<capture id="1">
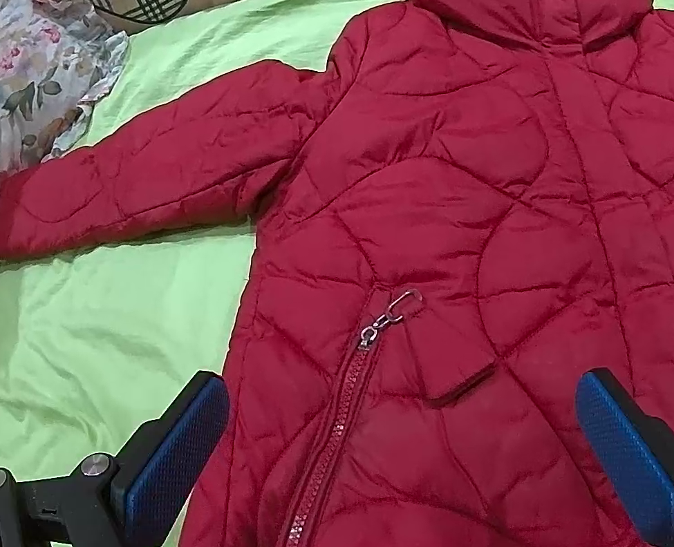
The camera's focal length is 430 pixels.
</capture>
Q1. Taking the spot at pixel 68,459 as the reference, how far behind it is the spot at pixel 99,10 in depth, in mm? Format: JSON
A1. {"answer_mm": 160}

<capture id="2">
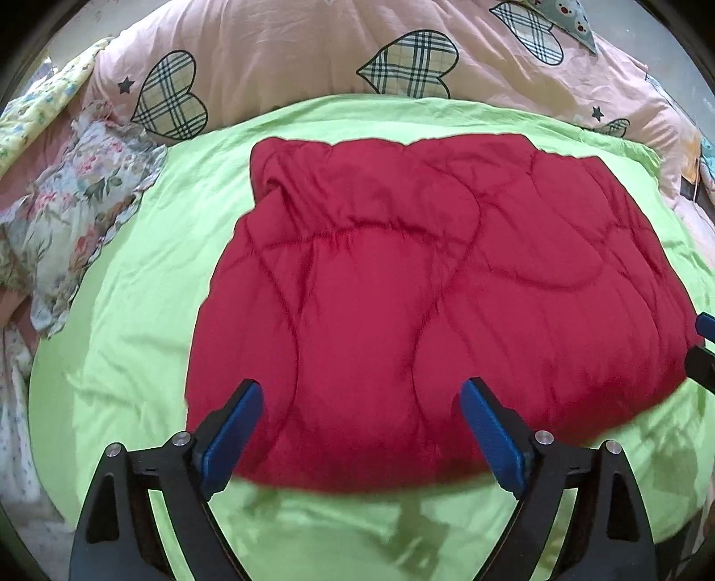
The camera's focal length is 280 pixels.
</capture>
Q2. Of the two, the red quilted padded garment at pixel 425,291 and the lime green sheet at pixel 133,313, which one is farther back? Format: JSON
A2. {"answer": "lime green sheet"}

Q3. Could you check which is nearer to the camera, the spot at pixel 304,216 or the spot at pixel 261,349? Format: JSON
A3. {"answer": "spot at pixel 261,349"}

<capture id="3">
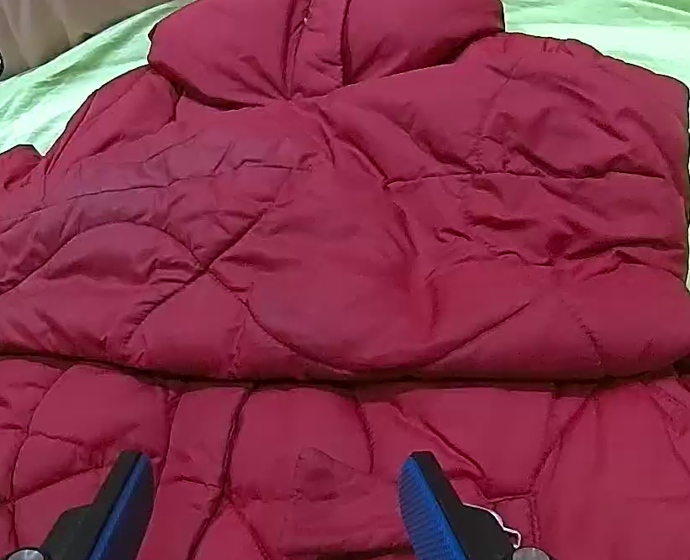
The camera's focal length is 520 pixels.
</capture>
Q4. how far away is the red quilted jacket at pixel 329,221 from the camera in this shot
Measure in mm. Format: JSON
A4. {"answer_mm": 229}

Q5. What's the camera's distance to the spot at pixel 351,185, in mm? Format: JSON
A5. {"answer_mm": 243}

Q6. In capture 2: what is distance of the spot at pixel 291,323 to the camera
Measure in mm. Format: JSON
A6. {"answer_mm": 158}

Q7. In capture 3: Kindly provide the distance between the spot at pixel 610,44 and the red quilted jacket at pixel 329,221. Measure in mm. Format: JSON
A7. {"answer_mm": 279}

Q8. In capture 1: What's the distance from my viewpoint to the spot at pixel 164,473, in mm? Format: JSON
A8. {"answer_mm": 80}

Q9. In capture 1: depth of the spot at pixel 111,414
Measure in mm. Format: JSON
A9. {"answer_mm": 337}

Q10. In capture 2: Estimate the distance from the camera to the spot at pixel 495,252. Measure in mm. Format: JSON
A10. {"answer_mm": 172}

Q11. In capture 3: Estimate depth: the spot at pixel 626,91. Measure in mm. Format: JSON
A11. {"answer_mm": 213}

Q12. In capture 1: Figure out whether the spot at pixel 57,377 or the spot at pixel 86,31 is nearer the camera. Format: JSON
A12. {"answer": "spot at pixel 57,377"}

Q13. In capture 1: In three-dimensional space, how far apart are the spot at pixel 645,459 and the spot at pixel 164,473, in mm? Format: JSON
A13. {"answer_mm": 100}

